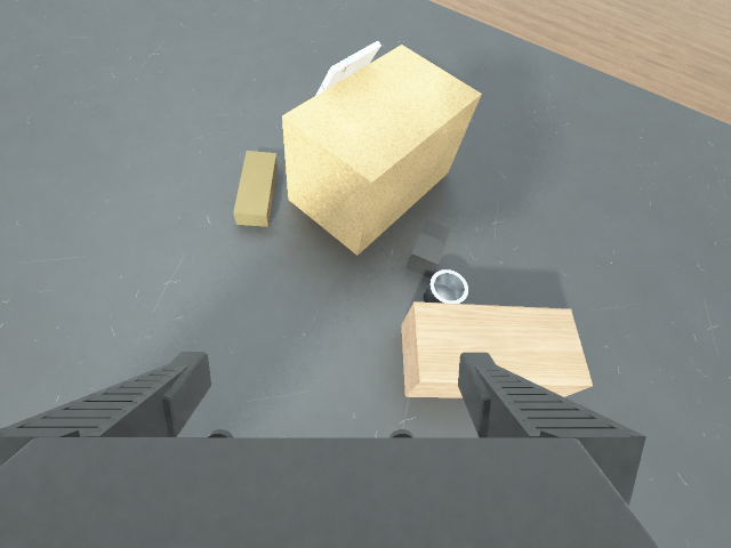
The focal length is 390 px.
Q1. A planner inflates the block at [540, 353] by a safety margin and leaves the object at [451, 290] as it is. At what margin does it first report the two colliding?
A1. 1.0 centimetres

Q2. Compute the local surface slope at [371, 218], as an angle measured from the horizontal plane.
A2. 90 degrees

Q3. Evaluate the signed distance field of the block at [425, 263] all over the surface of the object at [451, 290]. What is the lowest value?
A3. 0.5 centimetres

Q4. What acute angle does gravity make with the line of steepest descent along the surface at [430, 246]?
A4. 90 degrees

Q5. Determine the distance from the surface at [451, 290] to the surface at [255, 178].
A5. 19.6 centimetres

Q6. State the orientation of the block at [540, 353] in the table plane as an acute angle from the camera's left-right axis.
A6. 0 degrees

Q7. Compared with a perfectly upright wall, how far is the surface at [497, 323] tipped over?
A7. 90 degrees

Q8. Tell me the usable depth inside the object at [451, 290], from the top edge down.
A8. 2.0 centimetres

